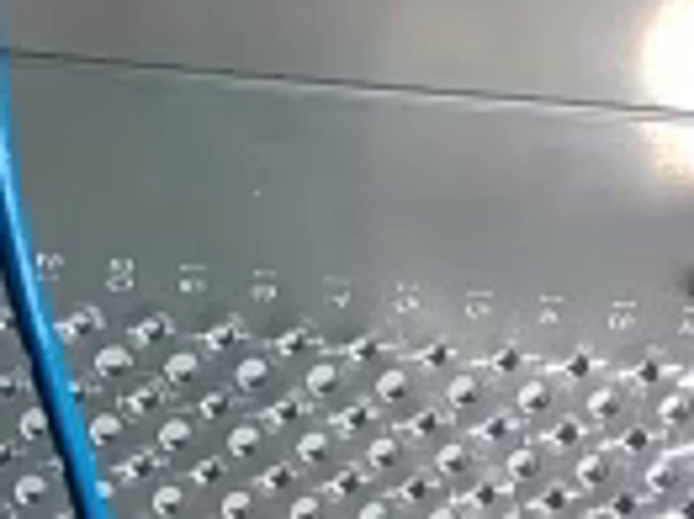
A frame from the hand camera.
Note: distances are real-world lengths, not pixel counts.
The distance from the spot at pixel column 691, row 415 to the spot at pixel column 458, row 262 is 8.2 centimetres.
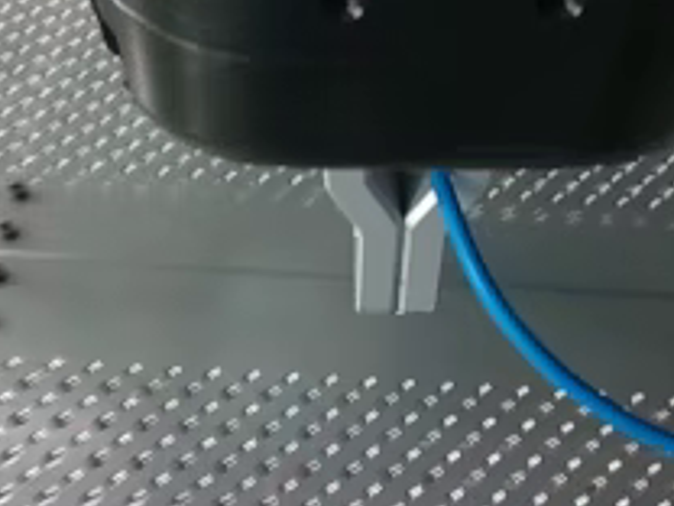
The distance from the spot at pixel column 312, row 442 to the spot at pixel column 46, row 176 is 22.9 centimetres.
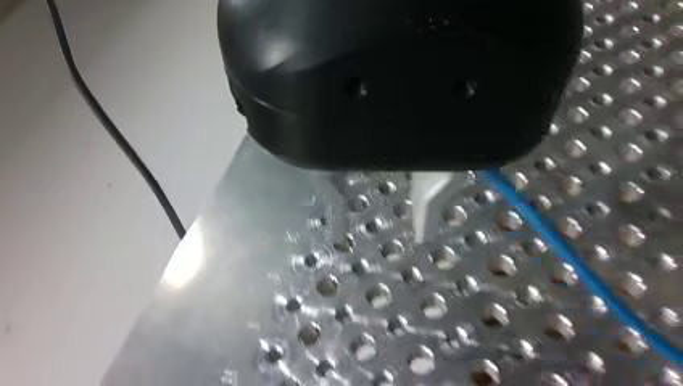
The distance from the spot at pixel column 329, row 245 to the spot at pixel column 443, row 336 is 5.8 centimetres.
